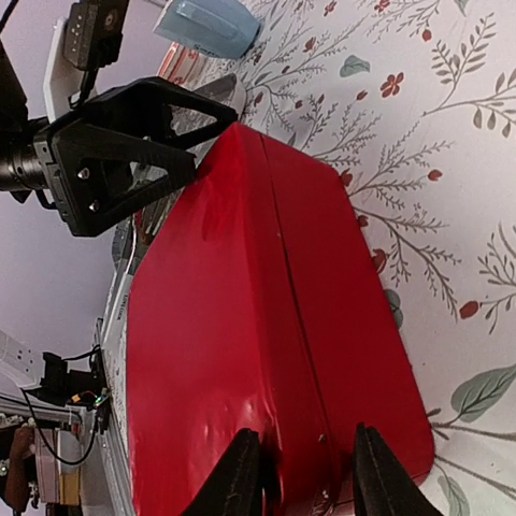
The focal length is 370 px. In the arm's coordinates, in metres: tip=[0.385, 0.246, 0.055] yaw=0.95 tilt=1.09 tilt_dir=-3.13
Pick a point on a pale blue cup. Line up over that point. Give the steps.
Pale blue cup: pixel (216, 27)
Going straight down, the gripper lands at: (308, 443)
Gap right in the image ≈ -0.145 m
Gap up in the image ≈ 0.363 m
Image right, in the arm's axes = (cos(yaw), sin(yaw)) = (cos(0.95), sin(0.95)) = (0.582, 0.813)
Image up, in the arm's axes = (-sin(yaw), cos(yaw)) = (-0.813, 0.582)
Move = gap right × image right + gap up × image up = -0.145 × (0.582, 0.813) + 0.363 × (-0.813, 0.582) = (-0.380, 0.093) m
New position = tip + move = (0.385, 0.246) + (-0.380, 0.093) = (0.005, 0.339) m
Distance to move = √((-0.380)² + 0.093²) = 0.391 m
Lined up already (within 0.02 m)? 0.391 ≥ 0.02, so no
